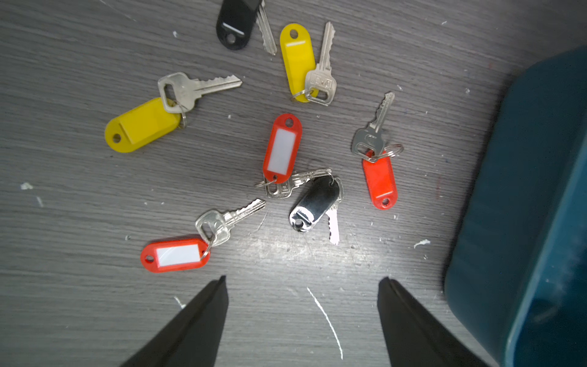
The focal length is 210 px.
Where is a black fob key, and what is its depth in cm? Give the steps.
Pixel: (237, 16)
Endpoints: (218, 17), (253, 26)
Span in the image = √((253 − 218)² + (26 − 17)²) = 36 px
Actual span ≈ 2.3 cm
Distance from the camera = focal length × actual span / span in the image = 210 × 2.3 / 36 = 13.4 cm
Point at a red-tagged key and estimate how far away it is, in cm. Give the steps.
Pixel: (286, 134)
Endpoints: (268, 145), (296, 152)
Span in the image = √((296 − 268)² + (152 − 145)²) = 29 px
Actual span ≈ 2.1 cm
Distance from the camera = focal length × actual span / span in the image = 210 × 2.1 / 29 = 15.2 cm
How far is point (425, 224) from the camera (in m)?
0.182
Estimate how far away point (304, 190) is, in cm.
16.3
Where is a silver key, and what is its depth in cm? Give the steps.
Pixel: (190, 89)
Endpoints: (161, 98), (234, 75)
Span in the image = √((234 − 161)² + (98 − 75)²) = 77 px
Actual span ≈ 5.0 cm
Distance from the camera = focal length × actual span / span in the image = 210 × 5.0 / 77 = 13.6 cm
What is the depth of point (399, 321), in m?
0.077
